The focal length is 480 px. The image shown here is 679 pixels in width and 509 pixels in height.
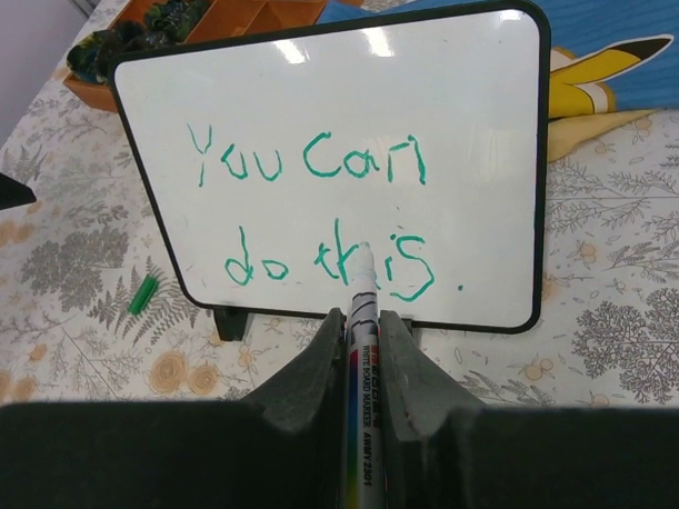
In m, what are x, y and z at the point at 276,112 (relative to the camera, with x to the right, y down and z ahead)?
(-0.041, -0.092, 0.317)

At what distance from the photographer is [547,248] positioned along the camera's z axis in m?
0.375

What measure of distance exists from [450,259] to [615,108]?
0.214m

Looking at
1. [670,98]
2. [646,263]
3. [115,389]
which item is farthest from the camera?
[115,389]

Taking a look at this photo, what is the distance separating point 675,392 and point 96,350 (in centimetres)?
50.3

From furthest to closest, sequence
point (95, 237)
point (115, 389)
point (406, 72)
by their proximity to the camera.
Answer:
point (95, 237) → point (115, 389) → point (406, 72)

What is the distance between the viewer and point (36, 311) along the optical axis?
0.552 metres

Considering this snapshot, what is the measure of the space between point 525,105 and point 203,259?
0.896ft

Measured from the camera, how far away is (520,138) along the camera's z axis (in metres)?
0.270

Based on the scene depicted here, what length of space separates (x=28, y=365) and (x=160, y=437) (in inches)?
23.09

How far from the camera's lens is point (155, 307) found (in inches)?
19.40

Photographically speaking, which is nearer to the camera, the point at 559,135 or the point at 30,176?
the point at 559,135

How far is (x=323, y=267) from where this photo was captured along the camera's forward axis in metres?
0.366

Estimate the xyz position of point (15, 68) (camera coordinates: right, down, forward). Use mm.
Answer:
(-521, -300, 802)

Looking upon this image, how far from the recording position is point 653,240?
0.347 m

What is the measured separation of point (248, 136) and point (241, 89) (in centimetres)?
3.1

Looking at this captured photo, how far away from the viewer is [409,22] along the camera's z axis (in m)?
0.262

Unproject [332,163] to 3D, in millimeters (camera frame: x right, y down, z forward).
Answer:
(-4, -60, 320)

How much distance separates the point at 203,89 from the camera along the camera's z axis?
1.077ft

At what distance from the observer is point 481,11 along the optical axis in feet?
0.812

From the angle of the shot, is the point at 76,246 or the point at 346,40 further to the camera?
the point at 76,246

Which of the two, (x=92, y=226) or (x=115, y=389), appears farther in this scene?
(x=92, y=226)

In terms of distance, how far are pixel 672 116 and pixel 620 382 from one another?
23.4 cm
